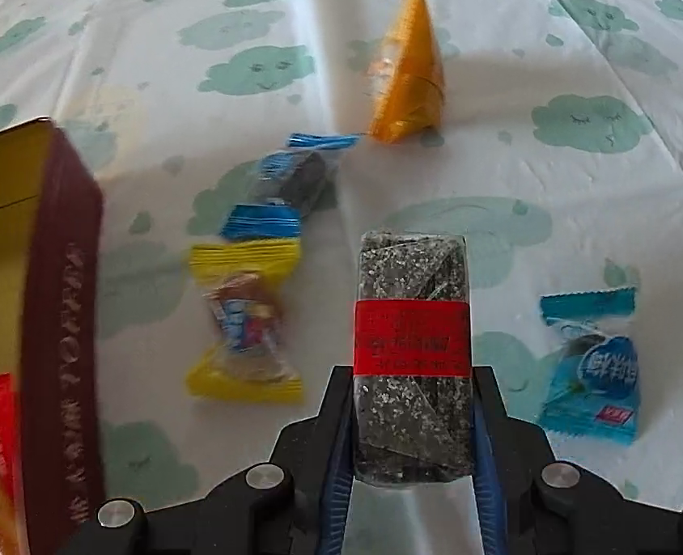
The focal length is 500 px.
sensor-to-surface at [228, 440] distance (cm): 16.9
sensor-to-cloth seen at [621, 208] distance (cm): 20.1
sensor-to-tin seen at [62, 321] distance (cm): 16.6
sensor-to-surface at [338, 275] distance (cm): 19.6
sensor-to-snack bar seen at [412, 353] distance (cm): 10.8
sensor-to-tablecloth seen at [621, 95] distance (cm): 23.6
the surface at [676, 22] distance to camera (cm): 27.4
closer to camera (the surface at [404, 390] vs the surface at [8, 196]): surface at [404, 390]
